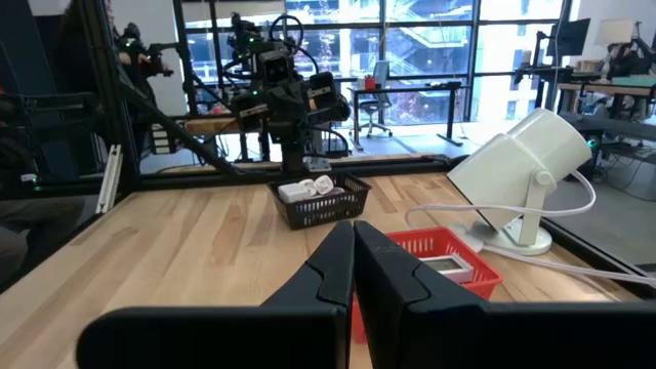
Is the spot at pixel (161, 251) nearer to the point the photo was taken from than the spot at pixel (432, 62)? Yes
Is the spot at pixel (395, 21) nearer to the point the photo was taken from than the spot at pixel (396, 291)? No
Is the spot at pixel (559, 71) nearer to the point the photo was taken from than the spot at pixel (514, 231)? No
